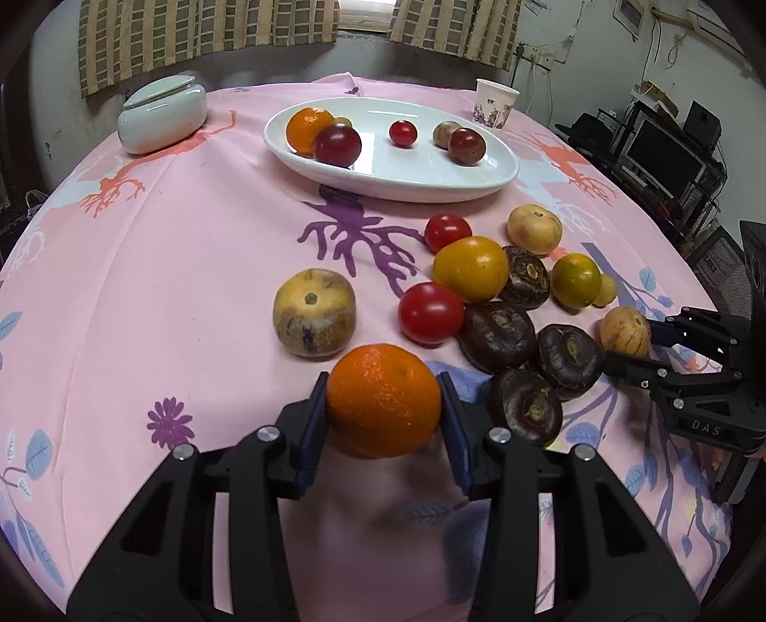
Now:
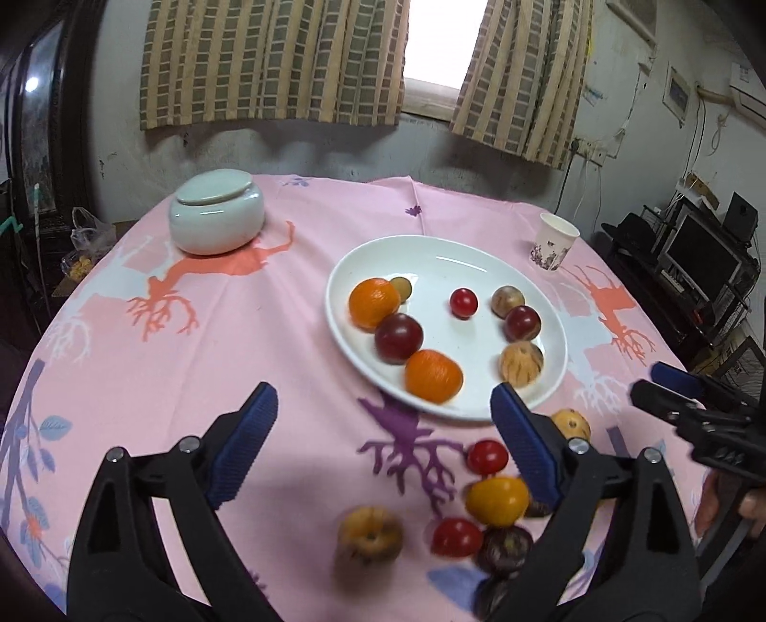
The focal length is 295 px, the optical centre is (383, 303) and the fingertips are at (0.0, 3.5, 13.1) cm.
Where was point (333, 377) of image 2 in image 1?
[275, 189]
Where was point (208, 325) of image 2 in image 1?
[154, 186]
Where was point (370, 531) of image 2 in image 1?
[308, 293]
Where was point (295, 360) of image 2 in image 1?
[237, 184]
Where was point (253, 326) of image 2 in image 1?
[197, 175]
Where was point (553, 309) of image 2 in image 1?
[497, 139]
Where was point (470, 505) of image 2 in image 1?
[438, 278]
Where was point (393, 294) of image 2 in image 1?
[327, 117]
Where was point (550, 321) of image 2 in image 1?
[496, 146]
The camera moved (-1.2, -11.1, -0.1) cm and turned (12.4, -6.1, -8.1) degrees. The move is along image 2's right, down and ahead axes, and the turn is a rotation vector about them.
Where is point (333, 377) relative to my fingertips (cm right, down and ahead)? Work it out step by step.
Same point in image 1: (275, 189)
Lens distortion: too large to triangulate
Depth by eye ~ 23.0 cm
Right of the camera ~ -4.0 cm
Down from the camera ~ 5.9 cm
From the fingertips = (right, down, depth) - fingertips = (-4.0, 5.9, 23.0) - (0.0, 3.5, 13.1) = (-4.0, 2.4, 9.9) cm
Between the fingers? no
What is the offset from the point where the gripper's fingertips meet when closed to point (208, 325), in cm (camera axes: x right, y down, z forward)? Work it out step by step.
Same point in image 1: (154, 186)
Lens distortion: too large to triangulate
Depth by eye ~ 24.5 cm
Right of the camera ~ -16.7 cm
Down from the camera ~ 2.1 cm
From the fingertips = (right, down, depth) - fingertips = (-16.7, 2.1, 24.5) - (0.0, 3.5, 13.1) = (-16.7, -1.4, 11.4) cm
Between the fingers? no
